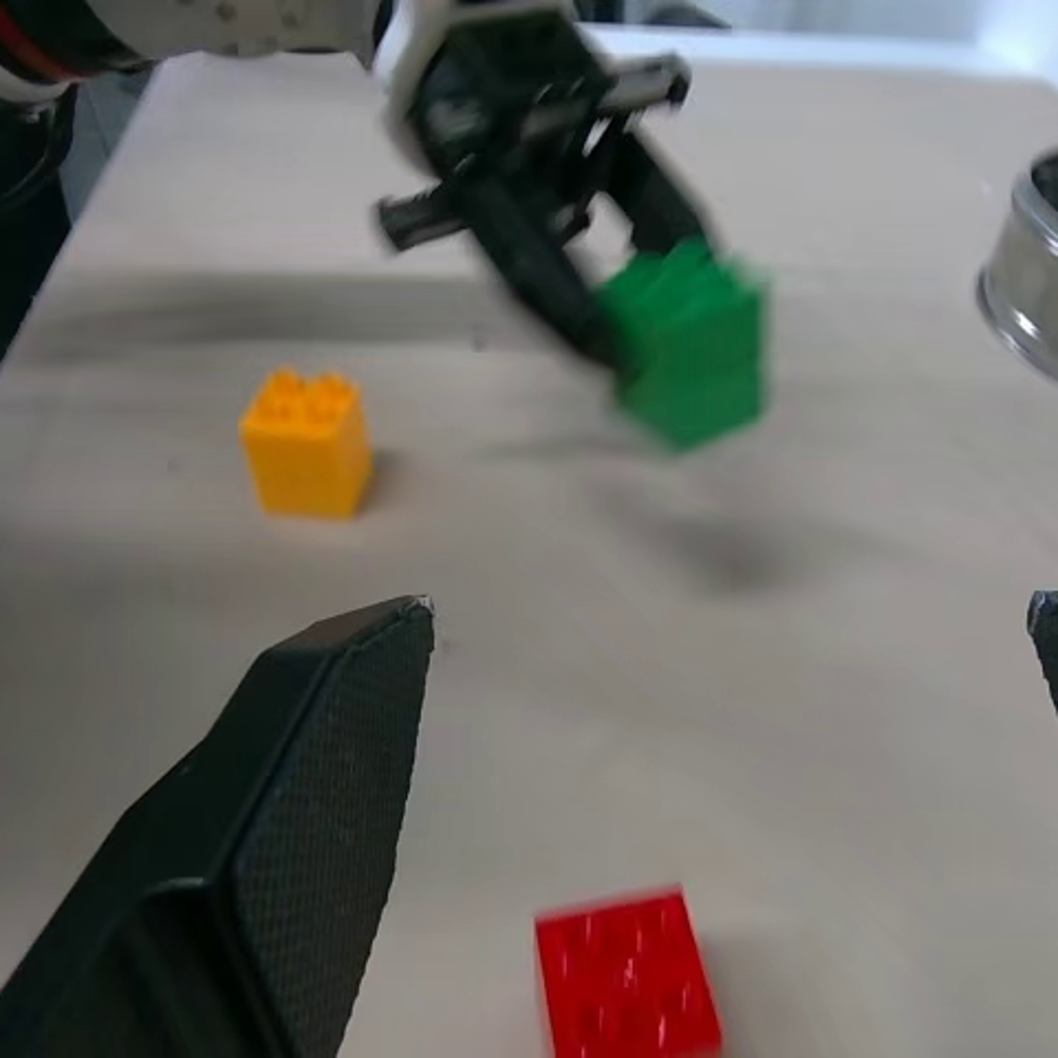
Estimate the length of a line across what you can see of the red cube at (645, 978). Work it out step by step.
Actual span ≈ 3.1 cm
Endpoints: (540, 993), (704, 970)
Apparent span = sqrt((704 - 540)^2 + (993 - 970)^2) = 166 px
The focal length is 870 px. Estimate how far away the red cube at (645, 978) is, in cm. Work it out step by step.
Depth = focal length * actual span / apparent span = 870 * 3.1 / 166 = 16.2 cm
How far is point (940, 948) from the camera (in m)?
0.198
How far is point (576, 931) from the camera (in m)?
0.164
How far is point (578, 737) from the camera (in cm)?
23.4
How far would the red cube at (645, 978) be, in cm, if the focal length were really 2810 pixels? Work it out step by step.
Depth = focal length * actual span / apparent span = 2810 * 3.1 / 166 = 52.5 cm
